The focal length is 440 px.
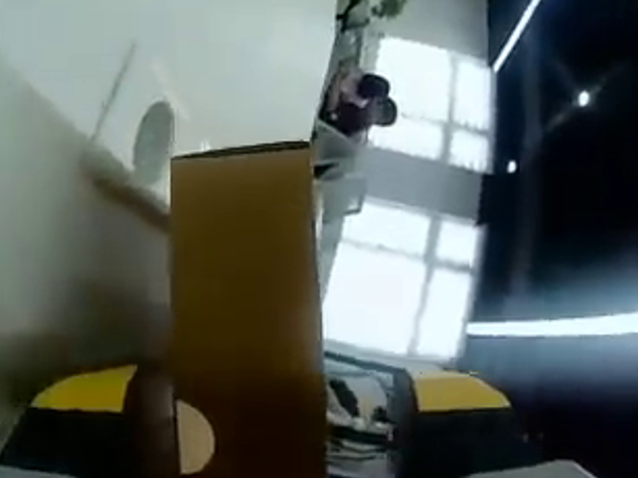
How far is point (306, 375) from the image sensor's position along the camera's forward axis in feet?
0.337

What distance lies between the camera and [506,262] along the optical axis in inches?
175.75

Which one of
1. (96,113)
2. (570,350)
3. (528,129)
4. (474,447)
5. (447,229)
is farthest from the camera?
(447,229)

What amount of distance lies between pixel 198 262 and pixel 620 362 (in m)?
3.369

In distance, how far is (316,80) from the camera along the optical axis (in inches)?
31.07

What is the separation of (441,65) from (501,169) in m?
1.514

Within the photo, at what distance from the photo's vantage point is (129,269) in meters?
0.209

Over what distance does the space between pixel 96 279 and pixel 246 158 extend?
11.0 centimetres

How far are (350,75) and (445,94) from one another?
2.550 metres

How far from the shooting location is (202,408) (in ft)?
0.332

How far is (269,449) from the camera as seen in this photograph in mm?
99

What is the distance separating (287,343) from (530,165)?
4783mm

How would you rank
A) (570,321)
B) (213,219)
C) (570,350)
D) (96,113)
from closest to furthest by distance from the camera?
(213,219)
(96,113)
(570,321)
(570,350)

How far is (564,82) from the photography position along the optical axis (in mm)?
3646

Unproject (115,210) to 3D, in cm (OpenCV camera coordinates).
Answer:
(-9.0, -1.1, 18.0)

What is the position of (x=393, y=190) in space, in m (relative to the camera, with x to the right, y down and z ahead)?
(0.861, -0.544, 4.965)

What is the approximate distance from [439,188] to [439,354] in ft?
6.309

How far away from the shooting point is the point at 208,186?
0.112 metres

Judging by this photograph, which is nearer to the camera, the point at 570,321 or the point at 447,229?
the point at 570,321

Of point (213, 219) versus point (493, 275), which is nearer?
point (213, 219)

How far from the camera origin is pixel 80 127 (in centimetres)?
13.6

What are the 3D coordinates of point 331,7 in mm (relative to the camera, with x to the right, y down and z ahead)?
(34, -450, 777)
